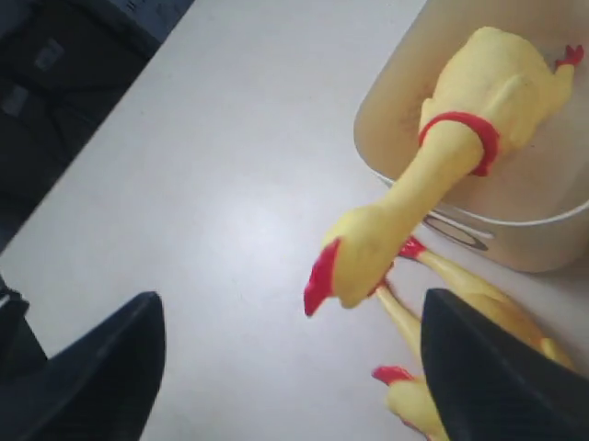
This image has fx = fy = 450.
> quick one: wrist camera frame, up or down for the fingers to point at the large yellow rubber chicken located at 498,89
up
> My fingers vs the large yellow rubber chicken located at 498,89: how far apart, left to right? I need it in cm. Just the number. Use signs: + is right.
+14.0
> Report the distance the large yellow rubber chicken located at 498,89 lies ahead of the fingertips along the gripper's heading. I need it in cm. Just the number.
20.8
